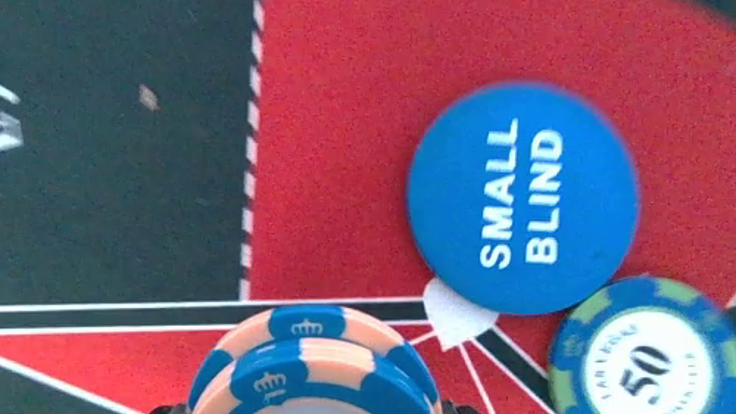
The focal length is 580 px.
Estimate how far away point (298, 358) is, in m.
0.081
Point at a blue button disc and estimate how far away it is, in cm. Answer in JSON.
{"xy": [523, 198], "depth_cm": 11.7}
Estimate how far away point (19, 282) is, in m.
0.121
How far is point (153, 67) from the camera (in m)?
0.123
